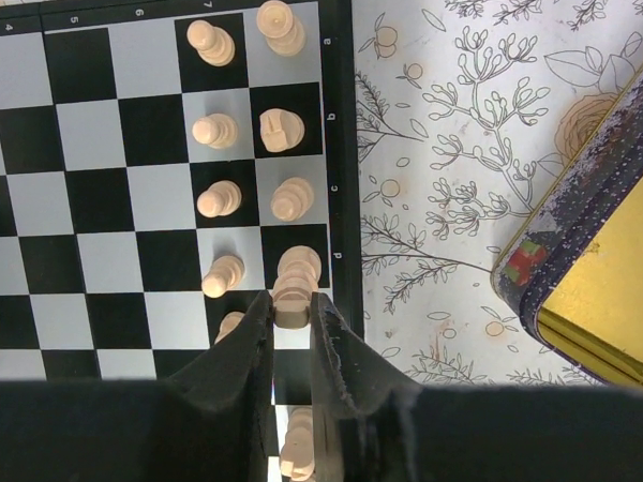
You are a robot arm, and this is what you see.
Question: Given 40 cm, is the spot at (373, 27) nearer the camera than that? Return JSON.
Answer: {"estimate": true}

Question: How far does the spot at (442, 283) lie from the point of view of this shot, in centimeters? Return JSON.
Answer: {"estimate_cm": 23.5}

Question: Estimate how far from the lens the spot at (495, 201) is. Answer in centimeters. Return JSON.
Answer: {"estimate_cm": 22.4}

Question: The spot at (91, 341) to the spot at (116, 123), how far, in centimeters? Return JSON.
Answer: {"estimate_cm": 11.4}

Question: How far back from the lens is the spot at (116, 123), in centimeters? Return JSON.
Answer: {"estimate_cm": 21.4}

